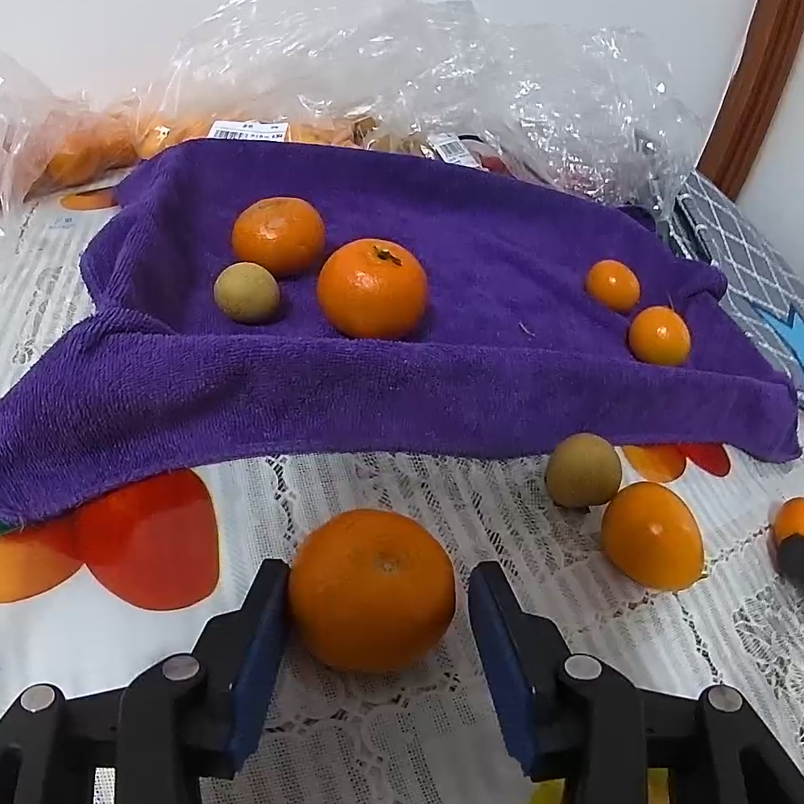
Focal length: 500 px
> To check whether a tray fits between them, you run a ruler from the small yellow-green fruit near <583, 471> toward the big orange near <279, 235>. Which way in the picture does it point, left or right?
left
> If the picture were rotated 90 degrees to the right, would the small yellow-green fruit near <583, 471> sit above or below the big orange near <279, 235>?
below
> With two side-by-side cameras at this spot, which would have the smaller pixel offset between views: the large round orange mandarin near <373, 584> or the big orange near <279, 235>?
the big orange
